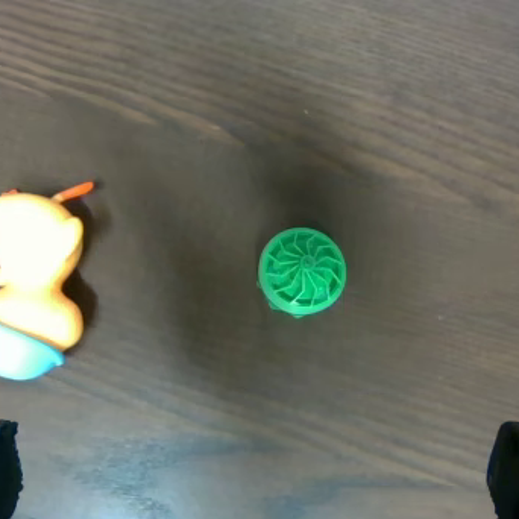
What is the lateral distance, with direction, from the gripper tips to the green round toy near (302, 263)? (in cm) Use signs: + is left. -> -3.2
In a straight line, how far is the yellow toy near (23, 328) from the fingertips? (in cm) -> 19.3
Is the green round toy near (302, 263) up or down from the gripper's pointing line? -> down
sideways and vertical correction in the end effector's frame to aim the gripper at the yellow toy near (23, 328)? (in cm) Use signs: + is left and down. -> [11.4, 6.3]
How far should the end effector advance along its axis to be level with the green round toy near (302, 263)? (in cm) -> 18.9
